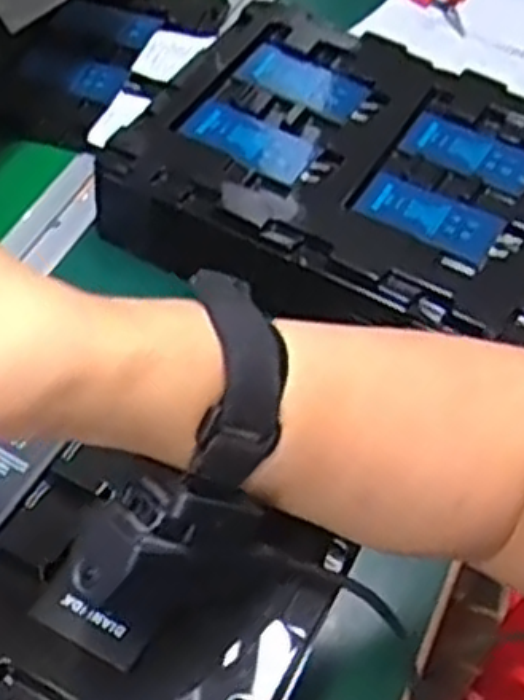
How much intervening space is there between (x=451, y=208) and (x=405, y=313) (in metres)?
0.084

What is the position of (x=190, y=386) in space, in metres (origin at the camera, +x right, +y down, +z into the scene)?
(-0.022, 0.011, 0.296)

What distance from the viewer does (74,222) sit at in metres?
0.672

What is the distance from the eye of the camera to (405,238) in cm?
59.3

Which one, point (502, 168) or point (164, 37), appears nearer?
point (502, 168)

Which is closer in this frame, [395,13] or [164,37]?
[164,37]

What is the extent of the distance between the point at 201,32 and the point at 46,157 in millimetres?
169

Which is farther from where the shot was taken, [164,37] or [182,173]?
[164,37]

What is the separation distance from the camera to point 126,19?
79.3 cm

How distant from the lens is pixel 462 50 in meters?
0.841

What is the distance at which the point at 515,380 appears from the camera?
1.232ft

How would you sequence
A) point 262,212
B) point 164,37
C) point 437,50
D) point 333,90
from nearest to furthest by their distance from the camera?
point 262,212 < point 333,90 < point 164,37 < point 437,50

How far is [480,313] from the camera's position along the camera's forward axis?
559mm

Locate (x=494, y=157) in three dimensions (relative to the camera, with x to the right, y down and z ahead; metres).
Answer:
(0.149, -0.123, 0.652)

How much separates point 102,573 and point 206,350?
77mm

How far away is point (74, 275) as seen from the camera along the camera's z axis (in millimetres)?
667

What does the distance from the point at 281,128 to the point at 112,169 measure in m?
0.118

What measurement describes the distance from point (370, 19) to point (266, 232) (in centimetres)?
36.7

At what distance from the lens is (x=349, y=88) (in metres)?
0.678

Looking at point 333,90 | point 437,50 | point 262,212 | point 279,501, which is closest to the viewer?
point 279,501

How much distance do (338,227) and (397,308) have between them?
0.059 metres

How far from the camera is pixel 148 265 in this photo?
65.1 centimetres

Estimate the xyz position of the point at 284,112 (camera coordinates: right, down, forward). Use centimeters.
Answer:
(1.4, -15.7, 67.3)
